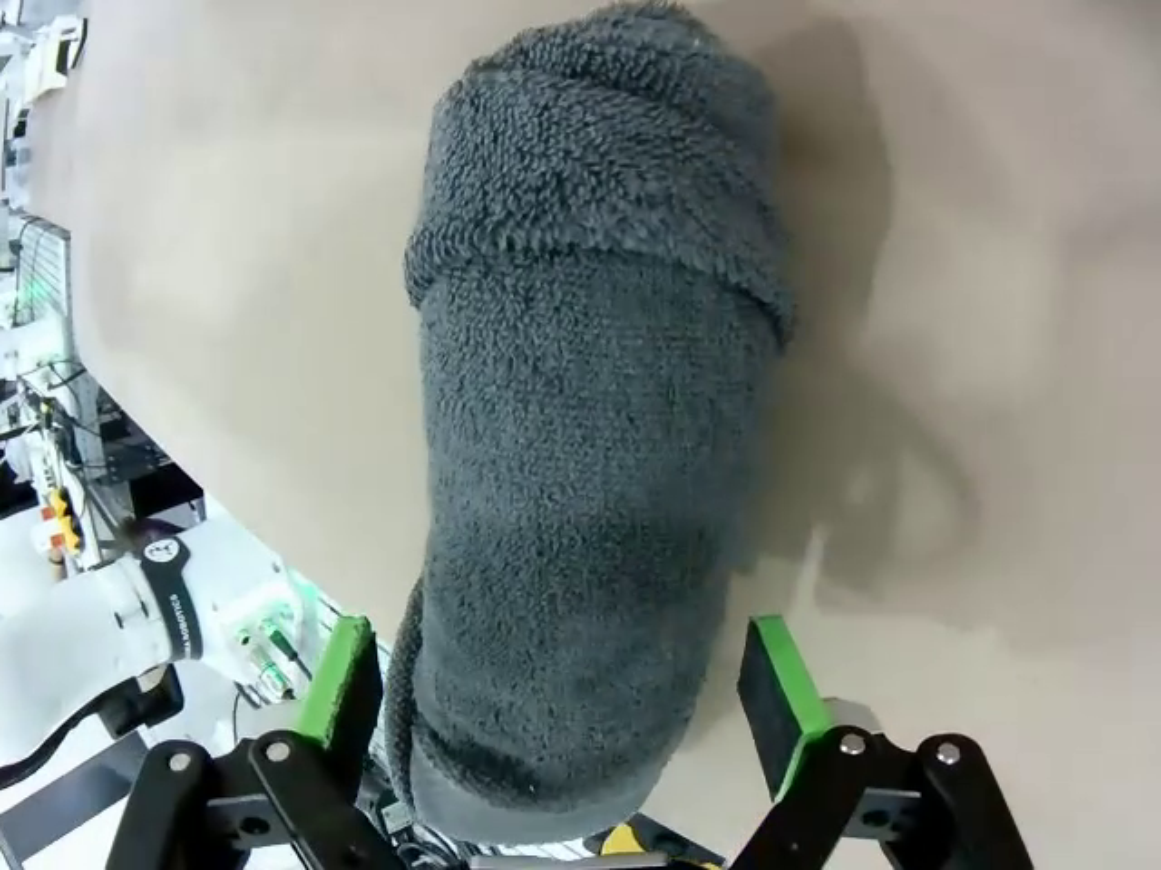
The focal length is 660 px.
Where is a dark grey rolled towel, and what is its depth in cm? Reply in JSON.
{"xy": [588, 435], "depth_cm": 10.9}
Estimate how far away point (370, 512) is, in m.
0.276
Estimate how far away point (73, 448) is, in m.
1.243
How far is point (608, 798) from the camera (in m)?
0.142
